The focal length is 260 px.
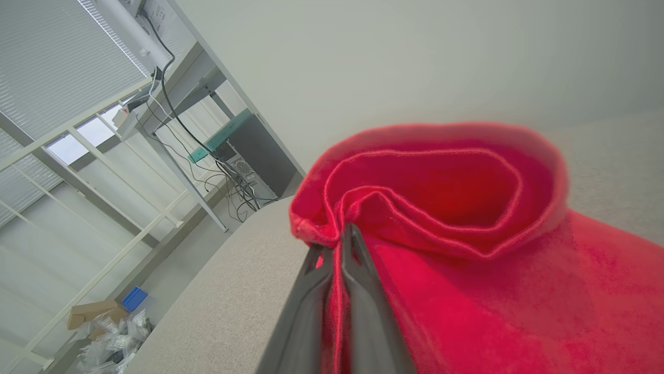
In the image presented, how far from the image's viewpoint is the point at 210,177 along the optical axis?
8.840 ft

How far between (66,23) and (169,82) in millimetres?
1938

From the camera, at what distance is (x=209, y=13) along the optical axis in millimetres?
661

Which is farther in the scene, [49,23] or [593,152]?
[49,23]

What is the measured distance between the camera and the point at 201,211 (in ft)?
7.989

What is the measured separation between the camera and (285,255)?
35.0 cm

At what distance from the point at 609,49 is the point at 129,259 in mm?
2880

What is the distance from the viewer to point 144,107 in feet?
3.835

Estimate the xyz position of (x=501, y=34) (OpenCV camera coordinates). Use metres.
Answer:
(0.288, -0.258, 0.455)

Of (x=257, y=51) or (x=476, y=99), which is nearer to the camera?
(x=476, y=99)

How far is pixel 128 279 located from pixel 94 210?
0.614 meters

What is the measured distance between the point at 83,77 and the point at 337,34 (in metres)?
2.533

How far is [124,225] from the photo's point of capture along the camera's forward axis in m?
2.166

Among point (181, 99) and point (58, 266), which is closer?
point (181, 99)

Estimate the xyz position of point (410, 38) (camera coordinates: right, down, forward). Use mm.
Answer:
(149, -282, 518)

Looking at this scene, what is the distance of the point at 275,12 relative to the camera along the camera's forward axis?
23.43 inches

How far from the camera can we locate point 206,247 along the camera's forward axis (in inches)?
72.16
